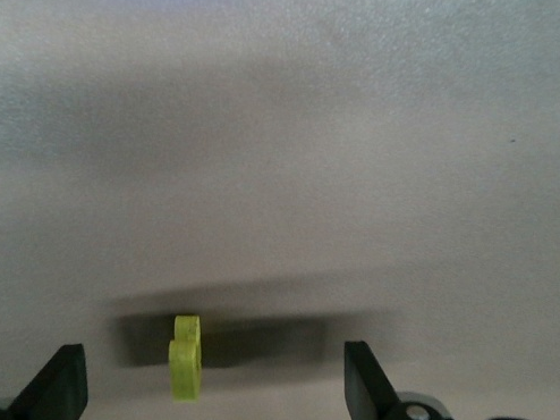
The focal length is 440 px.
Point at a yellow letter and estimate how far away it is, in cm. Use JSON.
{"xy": [185, 355], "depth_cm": 13.9}
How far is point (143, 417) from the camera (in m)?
0.170
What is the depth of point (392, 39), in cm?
13.3
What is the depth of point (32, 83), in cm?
13.6
